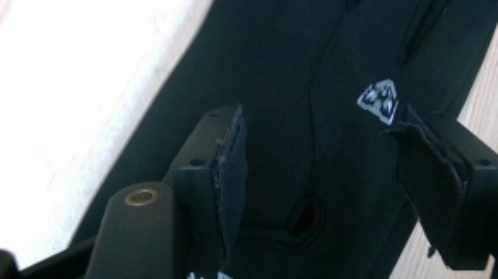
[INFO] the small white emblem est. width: 1.4cm.
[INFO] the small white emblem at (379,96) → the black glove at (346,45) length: 2.4cm.
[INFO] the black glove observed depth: 14.6cm.
